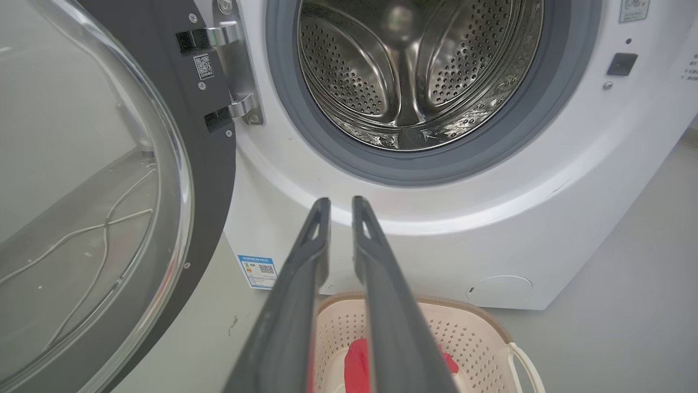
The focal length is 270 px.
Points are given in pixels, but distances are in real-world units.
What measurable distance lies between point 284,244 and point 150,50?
1.105 feet

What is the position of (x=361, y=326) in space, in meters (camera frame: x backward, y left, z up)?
(-0.471, -0.026, -0.239)

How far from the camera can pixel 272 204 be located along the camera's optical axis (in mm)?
417

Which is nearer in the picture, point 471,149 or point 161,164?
point 161,164

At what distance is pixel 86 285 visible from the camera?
224 millimetres

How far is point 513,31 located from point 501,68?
7.8 cm

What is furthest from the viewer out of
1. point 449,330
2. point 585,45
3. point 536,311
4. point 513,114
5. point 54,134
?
point 536,311

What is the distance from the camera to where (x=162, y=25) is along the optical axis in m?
0.21

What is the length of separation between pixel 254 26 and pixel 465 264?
1.498 feet

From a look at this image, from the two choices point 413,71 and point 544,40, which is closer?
point 544,40

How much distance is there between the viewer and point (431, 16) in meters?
0.58

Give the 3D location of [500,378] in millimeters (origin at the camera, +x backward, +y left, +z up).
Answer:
(-372, -219, -267)

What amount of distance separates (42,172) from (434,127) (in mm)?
699

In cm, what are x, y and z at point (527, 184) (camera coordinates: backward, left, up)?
(-36.6, -24.9, 0.7)

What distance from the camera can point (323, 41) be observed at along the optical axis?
642 mm

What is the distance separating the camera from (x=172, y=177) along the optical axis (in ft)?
0.66

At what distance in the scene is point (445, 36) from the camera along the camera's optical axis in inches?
23.96

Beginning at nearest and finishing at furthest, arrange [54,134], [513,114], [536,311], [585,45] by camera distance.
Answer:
[54,134] → [585,45] → [513,114] → [536,311]

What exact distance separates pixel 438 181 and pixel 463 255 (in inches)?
5.81

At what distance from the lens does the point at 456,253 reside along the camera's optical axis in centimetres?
43.9

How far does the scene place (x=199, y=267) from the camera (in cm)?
31.5

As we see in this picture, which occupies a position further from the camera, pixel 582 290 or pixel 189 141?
pixel 582 290
